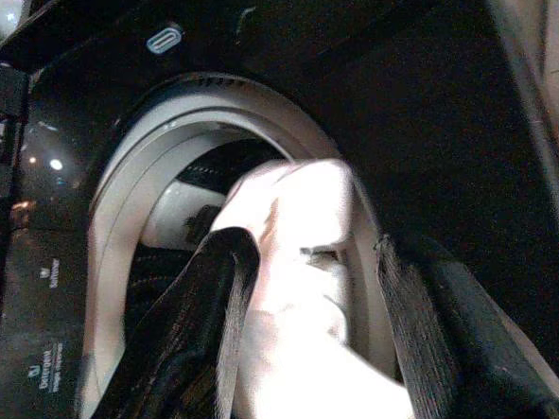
<question>Less than 30in between the lens and the drum located at <148, 157>?</question>
<answer>yes</answer>
<question>Estimate the real-world distance between the surface at <539, 197> and the surface at <78, 69>. Round it.</question>
<answer>about 17in</answer>
<question>Tell me the distance from the viewpoint to the surface at <520, 183>. Round it.</question>
<answer>about 7in</answer>
<question>Which one is farther, camera-wise: the surface at <444, 7> or the surface at <78, 69>?</question>
<answer>the surface at <78, 69></answer>
<question>Is the camera closer to the surface at <539, 197> than to the surface at <64, 416>?</question>
<answer>yes</answer>
<question>How far is the surface at <478, 75> from where the picture was taken? Round it.</question>
<answer>about 8in</answer>
<question>I want to know how far the surface at <439, 93> is from the camera. Round it.</question>
<answer>about 8in</answer>
<question>Report the point-to-point distance between the drum located at <148, 157> and the surface at <444, 7>. Round it.</question>
<answer>about 15in</answer>
